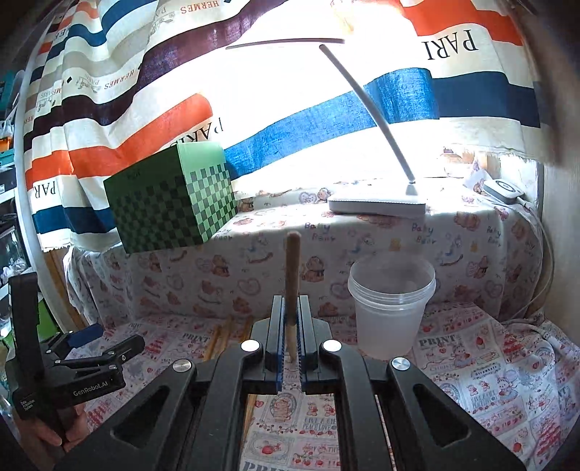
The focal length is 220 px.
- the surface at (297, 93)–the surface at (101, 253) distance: 0.500 metres
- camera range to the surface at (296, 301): 0.108 metres
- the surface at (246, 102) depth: 0.328 metres
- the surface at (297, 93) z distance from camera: 0.294 metres
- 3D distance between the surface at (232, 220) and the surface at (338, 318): 0.224 metres
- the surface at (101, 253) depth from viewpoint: 0.357 metres
